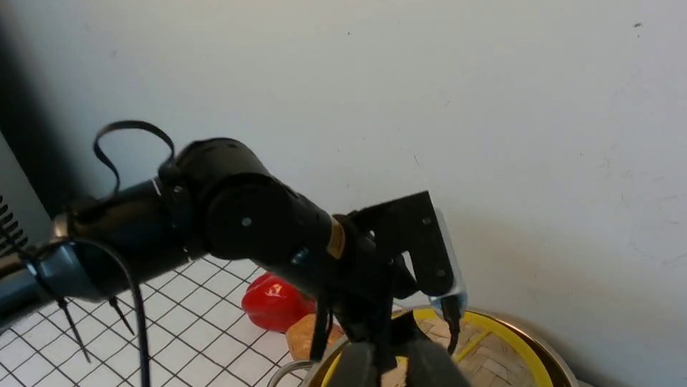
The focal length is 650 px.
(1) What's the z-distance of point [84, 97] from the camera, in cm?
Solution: 102.7 cm
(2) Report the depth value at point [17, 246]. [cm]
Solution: 105.0 cm
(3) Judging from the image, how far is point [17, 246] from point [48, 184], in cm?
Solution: 34.4 cm
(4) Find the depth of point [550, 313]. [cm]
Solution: 66.2 cm
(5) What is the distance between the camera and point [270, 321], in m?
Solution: 0.813 m
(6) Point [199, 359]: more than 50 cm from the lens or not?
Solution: yes
